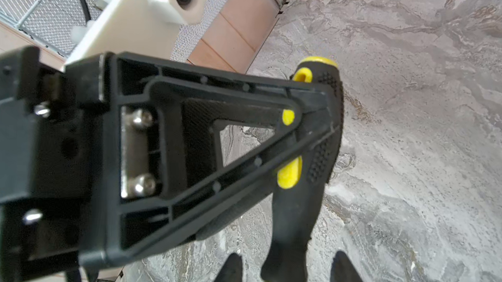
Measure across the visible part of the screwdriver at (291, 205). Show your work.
Real size ~ 1.8 cm
Edges: (272, 202), (319, 210)
Apparent size = sqrt((319 - 272)**2 + (210 - 202)**2) = 48 px
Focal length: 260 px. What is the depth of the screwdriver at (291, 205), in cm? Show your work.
Depth = focal length * real size / apparent size = 260 * 1.8 / 48 = 9.8 cm
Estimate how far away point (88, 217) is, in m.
0.08
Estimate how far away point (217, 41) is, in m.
0.62
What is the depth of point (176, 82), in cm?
9.3
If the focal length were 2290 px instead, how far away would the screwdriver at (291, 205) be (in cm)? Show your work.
Depth = focal length * real size / apparent size = 2290 * 1.8 / 48 = 85.9 cm
